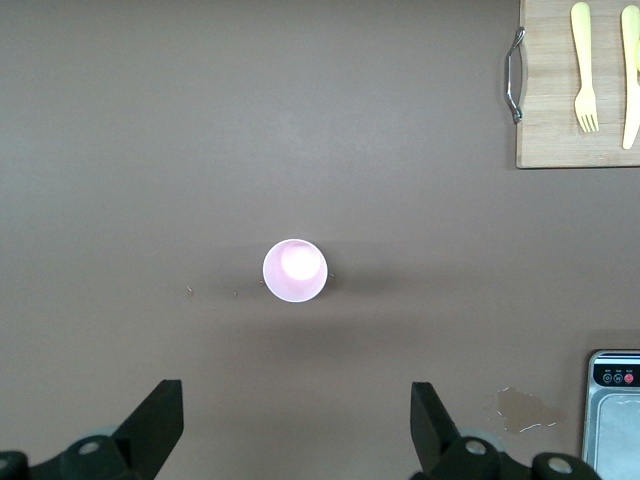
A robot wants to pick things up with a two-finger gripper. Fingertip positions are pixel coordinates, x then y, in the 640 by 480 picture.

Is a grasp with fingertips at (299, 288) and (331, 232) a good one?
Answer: No

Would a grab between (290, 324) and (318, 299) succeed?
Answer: No

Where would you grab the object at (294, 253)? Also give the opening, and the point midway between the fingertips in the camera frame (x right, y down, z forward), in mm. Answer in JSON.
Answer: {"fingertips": [[298, 233], [322, 291]], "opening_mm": 88, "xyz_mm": [-17, 25, 531]}

